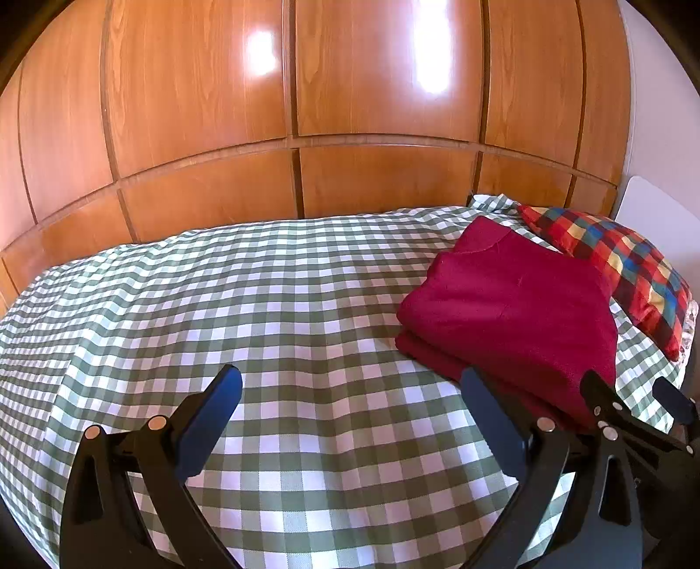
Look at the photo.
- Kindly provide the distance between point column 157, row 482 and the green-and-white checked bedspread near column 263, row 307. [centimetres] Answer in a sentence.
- From point column 157, row 482 to the green-and-white checked bedspread near column 263, row 307 it is 24.3 cm.
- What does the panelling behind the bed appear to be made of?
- It appears to be made of wood.
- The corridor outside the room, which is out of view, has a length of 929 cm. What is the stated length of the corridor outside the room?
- 929 cm
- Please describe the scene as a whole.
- A bed spread with a checked cover stands against a glossy brown panelled surface, and a folded dark red cloth lies on its right side near a colourful checked pillow. Black gripper fingers extend into the view from the bottom of the image.
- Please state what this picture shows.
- The picture shows a bed with a green-and-white checked cover, a folded dark red cloth and a multicoloured checked pillow, with black gripper parts in the foreground.
